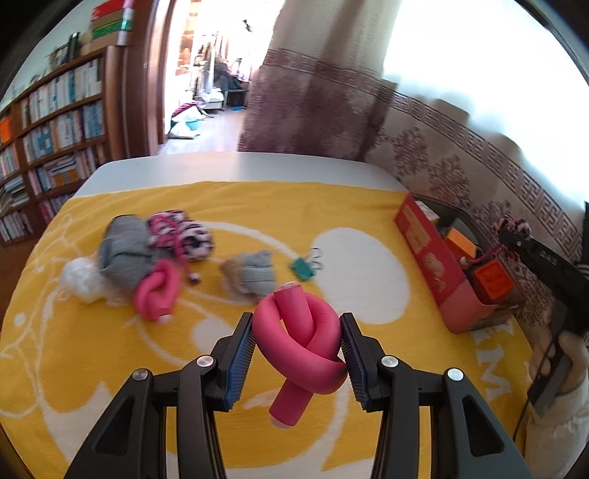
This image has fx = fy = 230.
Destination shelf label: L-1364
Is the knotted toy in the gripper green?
No, it's pink.
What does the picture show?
A black gripper holds a pink knotted object over a table with a yellow-and-white cloth, some bundled fabric items and an open box, with bookshelves in the background.
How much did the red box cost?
Can't tell from the photo.
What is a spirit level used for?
It checks whether a surface is perfectly horizontal or vertical.
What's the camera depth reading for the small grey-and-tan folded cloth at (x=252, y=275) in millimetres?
193 millimetres
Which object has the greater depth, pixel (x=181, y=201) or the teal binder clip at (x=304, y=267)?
pixel (x=181, y=201)
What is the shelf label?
The shelf label is L-1364.
